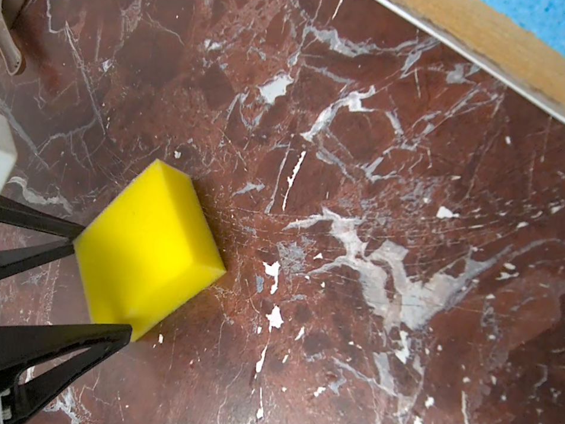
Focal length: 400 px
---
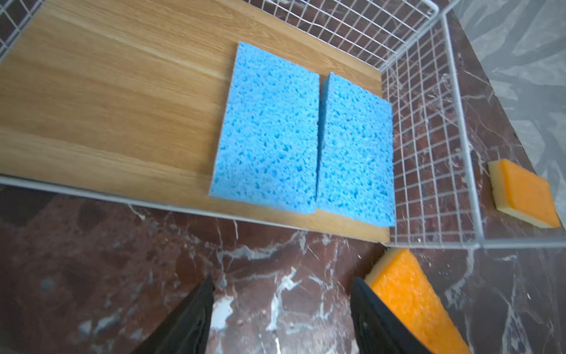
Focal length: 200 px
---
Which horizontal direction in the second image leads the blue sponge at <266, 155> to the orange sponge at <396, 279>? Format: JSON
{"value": "right"}
